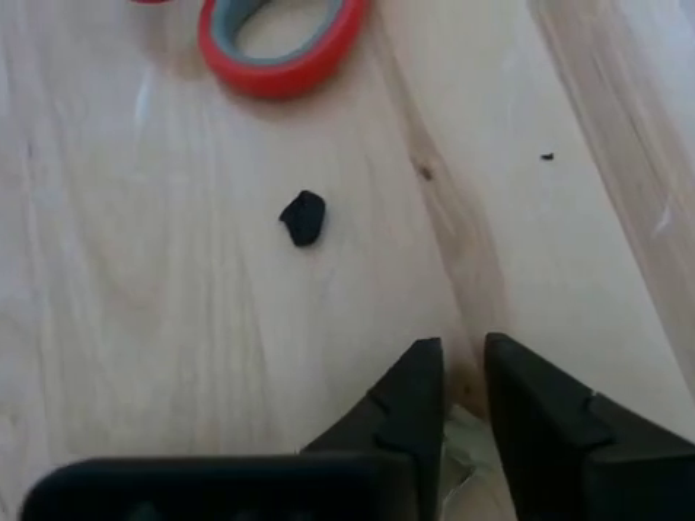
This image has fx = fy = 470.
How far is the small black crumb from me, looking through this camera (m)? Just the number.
0.104

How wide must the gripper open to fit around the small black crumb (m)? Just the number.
0.011

